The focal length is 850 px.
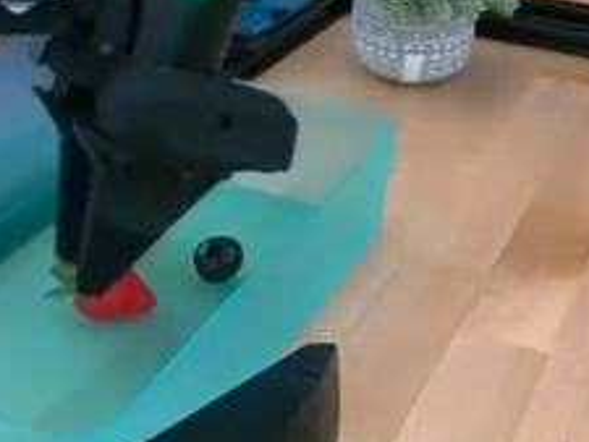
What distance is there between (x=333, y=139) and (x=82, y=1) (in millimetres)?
184

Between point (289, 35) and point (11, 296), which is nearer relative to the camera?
point (11, 296)

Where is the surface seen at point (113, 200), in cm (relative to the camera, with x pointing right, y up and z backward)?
(-6.8, 0.8, -35.1)

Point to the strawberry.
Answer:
(116, 296)

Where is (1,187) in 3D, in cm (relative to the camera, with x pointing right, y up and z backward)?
(-14.8, 1.7, -47.5)

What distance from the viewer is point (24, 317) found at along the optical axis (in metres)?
0.44

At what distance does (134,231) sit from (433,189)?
0.723 ft

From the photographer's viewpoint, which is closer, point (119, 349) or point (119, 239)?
point (119, 239)

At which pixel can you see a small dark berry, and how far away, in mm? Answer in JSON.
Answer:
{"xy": [218, 260], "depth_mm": 443}

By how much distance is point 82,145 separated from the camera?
0.35m

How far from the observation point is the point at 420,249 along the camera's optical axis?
1.549 feet

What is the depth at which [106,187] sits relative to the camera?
0.35m

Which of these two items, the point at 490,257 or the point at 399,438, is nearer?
the point at 399,438

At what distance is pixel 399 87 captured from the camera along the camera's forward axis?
0.65 m

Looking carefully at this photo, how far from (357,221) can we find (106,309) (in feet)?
0.42

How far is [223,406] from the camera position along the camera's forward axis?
8.9 cm

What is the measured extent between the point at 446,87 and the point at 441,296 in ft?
0.84

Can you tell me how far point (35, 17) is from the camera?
12.99 inches

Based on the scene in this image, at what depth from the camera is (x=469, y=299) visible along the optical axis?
1.417 feet
